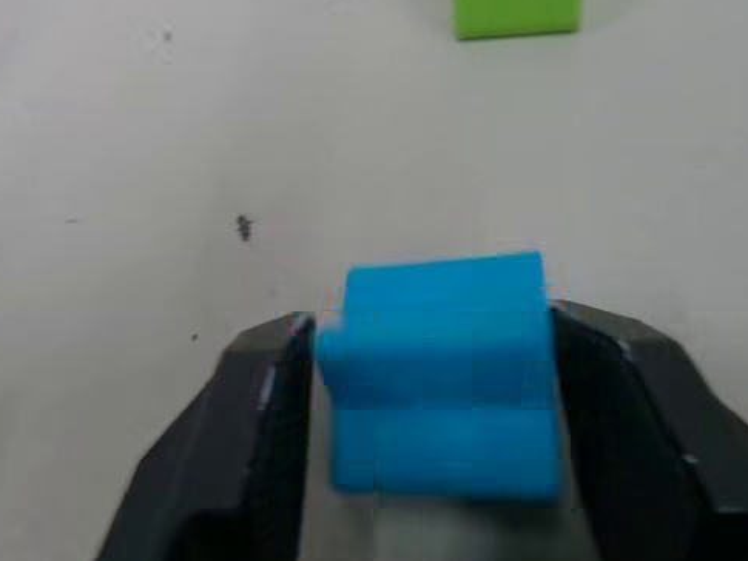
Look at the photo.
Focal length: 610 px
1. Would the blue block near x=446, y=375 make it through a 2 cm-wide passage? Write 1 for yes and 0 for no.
0
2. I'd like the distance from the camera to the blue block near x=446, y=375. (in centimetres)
8.4 cm
